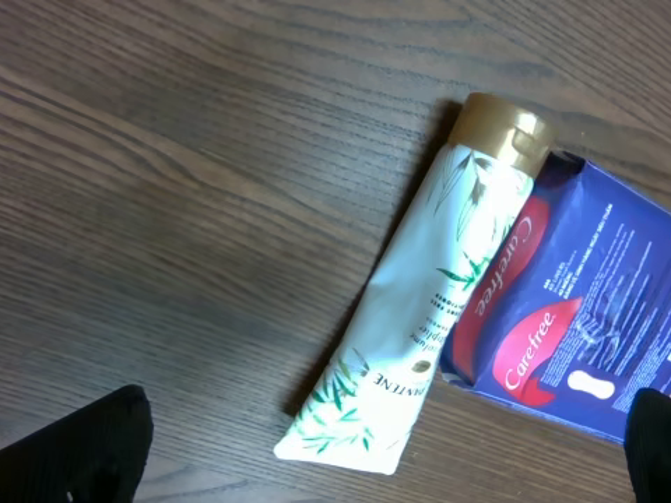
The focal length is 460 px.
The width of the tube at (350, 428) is 4.9 cm.
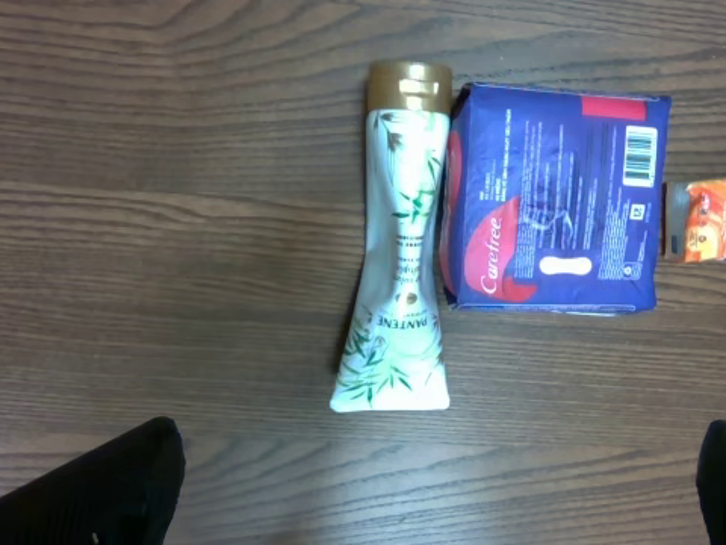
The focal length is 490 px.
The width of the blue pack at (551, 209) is 12.0 cm.
